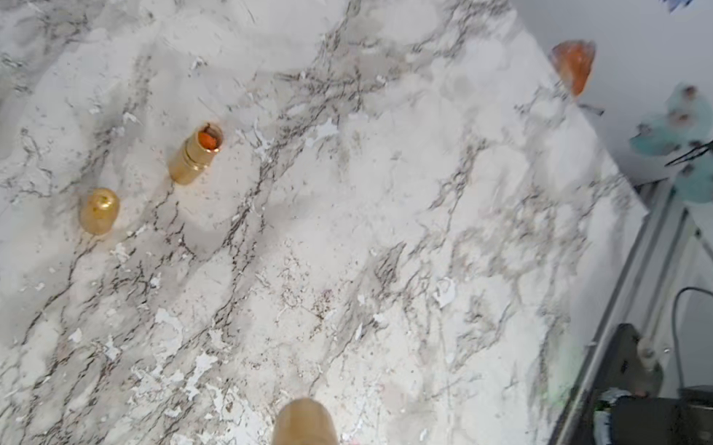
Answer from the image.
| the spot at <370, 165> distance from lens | 385 mm |
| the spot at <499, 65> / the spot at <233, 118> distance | 298 mm |
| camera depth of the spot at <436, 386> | 378 mm |
